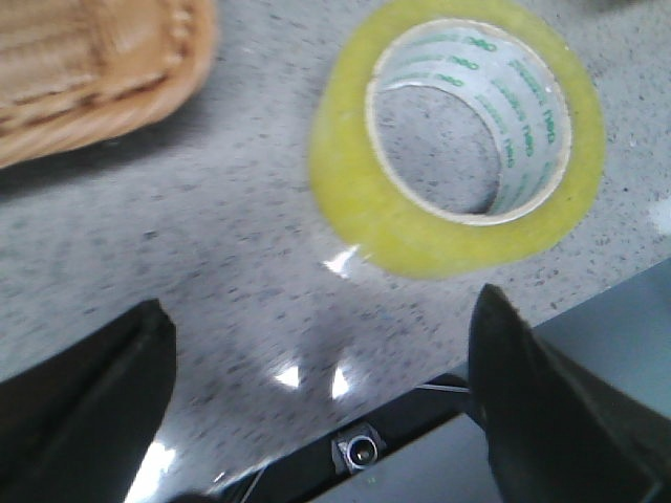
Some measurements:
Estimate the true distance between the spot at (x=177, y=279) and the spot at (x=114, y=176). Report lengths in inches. Estimated: 1.9 in.
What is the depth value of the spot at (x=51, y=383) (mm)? Roughly 74 mm.
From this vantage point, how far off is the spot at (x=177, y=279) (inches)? Depth: 8.0 in.
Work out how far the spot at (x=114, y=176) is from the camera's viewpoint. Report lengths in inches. 8.2 in.
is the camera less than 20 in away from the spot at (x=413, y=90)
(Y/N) Y
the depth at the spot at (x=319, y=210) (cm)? The camera is 22.1 cm from the spot at (x=319, y=210).
